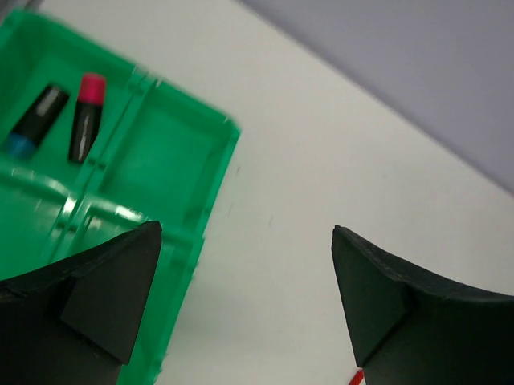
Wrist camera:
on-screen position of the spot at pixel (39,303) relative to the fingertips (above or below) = below
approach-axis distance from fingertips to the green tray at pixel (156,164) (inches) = 7.8
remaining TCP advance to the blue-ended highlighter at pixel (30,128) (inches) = 6.9
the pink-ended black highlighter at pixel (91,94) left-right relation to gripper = left
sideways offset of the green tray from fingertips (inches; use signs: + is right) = -4.8
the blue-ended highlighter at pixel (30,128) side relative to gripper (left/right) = left
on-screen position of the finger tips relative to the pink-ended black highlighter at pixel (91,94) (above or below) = below
